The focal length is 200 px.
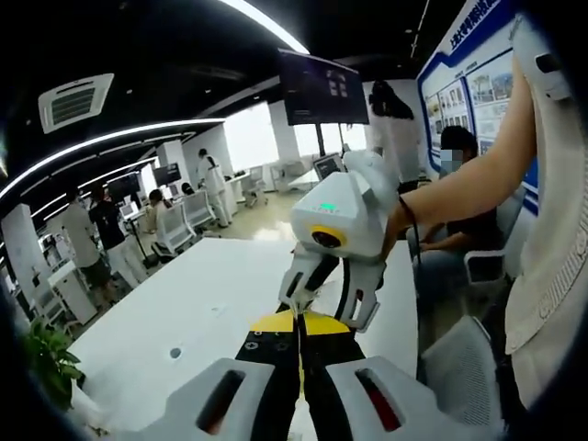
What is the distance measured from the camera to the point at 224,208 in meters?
3.721

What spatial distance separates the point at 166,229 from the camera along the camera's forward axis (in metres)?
2.032

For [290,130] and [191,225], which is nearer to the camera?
[191,225]

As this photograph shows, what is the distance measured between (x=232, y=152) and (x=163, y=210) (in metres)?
4.002

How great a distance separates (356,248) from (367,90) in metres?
4.941

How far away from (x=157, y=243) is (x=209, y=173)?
5.700 feet

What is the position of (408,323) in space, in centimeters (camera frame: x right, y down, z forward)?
(27.5, 25.8, 37.7)

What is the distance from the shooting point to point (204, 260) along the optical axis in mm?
910

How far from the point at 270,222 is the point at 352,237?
3.414 metres

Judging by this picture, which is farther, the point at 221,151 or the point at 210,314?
the point at 221,151

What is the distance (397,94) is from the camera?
338.9 cm

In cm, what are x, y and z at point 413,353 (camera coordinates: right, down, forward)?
(25.6, 29.3, 29.7)

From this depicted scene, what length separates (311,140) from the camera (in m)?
4.695

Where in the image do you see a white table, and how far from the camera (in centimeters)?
[184,303], 60.0 centimeters

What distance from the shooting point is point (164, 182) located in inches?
116.41

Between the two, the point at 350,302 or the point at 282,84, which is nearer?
the point at 350,302

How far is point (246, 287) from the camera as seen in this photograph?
660 mm

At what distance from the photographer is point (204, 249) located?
3.409ft
